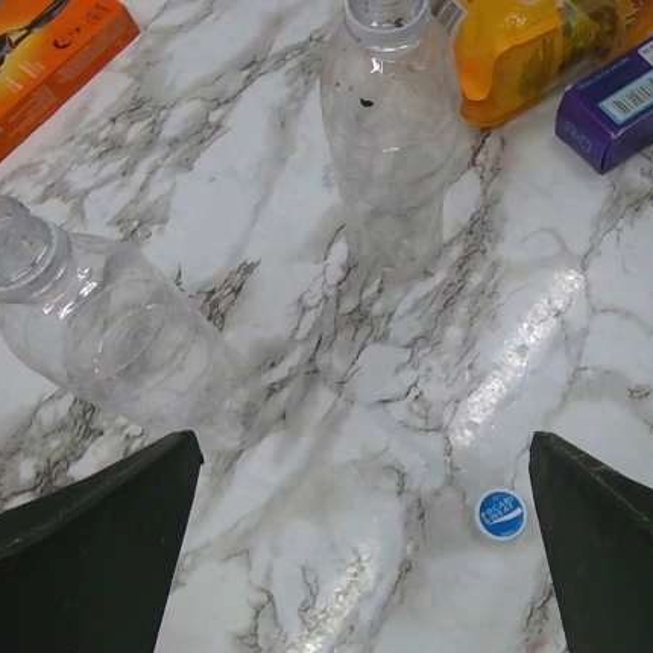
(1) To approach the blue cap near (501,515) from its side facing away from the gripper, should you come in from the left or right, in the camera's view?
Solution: right
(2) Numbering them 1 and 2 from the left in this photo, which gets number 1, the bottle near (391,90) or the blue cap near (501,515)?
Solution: the bottle
